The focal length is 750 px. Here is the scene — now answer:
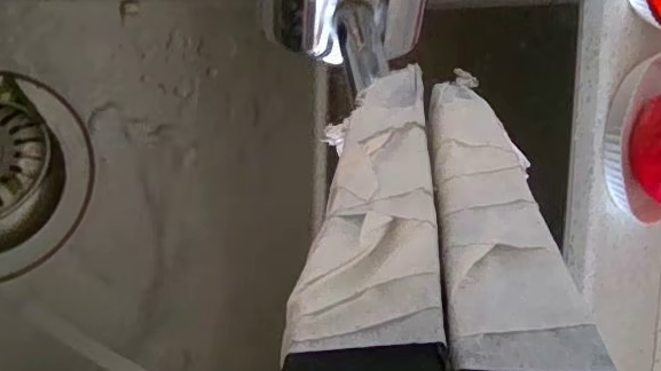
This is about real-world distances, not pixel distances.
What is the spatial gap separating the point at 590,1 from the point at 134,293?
0.313 m

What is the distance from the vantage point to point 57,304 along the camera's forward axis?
42.1cm

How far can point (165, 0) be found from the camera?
0.443m

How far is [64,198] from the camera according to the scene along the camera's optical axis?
1.370ft

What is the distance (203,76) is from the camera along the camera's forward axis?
46.8cm

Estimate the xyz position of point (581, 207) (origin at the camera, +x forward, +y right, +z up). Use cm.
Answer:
(42.7, 14.4, -1.2)

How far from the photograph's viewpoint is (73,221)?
1.383ft

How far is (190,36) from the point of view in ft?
1.503

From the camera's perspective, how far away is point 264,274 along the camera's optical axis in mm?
520

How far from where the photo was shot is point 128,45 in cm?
43.1

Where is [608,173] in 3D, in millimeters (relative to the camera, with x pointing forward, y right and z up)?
(428, 161, 7)

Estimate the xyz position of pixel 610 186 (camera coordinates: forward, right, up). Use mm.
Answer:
(432, 163, 0)

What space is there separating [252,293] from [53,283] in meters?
0.141

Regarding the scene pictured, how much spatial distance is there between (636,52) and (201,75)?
26.1 cm

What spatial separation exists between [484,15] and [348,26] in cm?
28.3

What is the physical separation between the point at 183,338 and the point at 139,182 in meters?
0.107

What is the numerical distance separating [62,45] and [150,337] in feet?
0.601

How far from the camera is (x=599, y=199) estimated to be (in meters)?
0.428
